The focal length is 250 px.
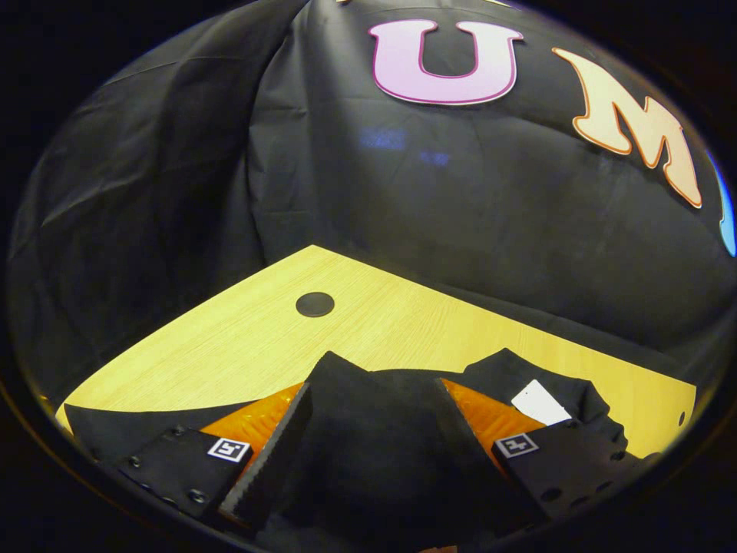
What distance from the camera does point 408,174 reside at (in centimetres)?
40.1

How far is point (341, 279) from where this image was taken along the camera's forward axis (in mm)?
367

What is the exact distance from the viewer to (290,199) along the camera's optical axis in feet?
1.81

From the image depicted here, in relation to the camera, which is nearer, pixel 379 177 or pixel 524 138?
pixel 524 138

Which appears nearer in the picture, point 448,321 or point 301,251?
point 448,321

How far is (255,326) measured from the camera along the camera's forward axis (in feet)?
0.87

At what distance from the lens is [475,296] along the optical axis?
0.44 meters

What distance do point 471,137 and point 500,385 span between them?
15.45 inches

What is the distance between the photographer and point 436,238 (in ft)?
1.42

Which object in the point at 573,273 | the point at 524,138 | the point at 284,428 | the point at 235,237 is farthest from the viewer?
the point at 235,237

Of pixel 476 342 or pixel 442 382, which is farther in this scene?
pixel 476 342

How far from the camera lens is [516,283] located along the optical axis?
39.1 centimetres

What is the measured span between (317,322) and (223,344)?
0.375 feet

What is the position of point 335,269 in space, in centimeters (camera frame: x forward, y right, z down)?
(39.1, -5.1, -1.2)

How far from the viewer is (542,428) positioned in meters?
0.06

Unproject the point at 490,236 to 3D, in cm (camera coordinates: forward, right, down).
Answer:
(38.2, 20.2, -8.0)

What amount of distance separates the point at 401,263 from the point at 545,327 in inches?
12.49

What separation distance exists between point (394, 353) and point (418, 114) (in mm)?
417

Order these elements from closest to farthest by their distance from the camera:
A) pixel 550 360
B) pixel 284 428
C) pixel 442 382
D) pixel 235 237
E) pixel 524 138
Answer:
pixel 284 428 → pixel 442 382 → pixel 550 360 → pixel 524 138 → pixel 235 237

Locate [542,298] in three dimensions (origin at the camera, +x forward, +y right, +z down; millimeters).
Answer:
(373, 310, 36)

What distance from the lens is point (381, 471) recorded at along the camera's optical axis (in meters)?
0.13

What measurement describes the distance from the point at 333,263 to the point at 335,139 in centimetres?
28.1

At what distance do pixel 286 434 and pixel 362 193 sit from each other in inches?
17.77
